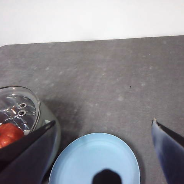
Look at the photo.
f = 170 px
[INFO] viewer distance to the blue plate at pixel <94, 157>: 42.0cm.
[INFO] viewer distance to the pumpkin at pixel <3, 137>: 40.1cm.
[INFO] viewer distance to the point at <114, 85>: 57.2cm.
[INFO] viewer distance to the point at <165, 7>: 61.2cm.
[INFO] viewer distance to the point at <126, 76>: 58.4cm.
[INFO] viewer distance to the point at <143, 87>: 53.2cm.
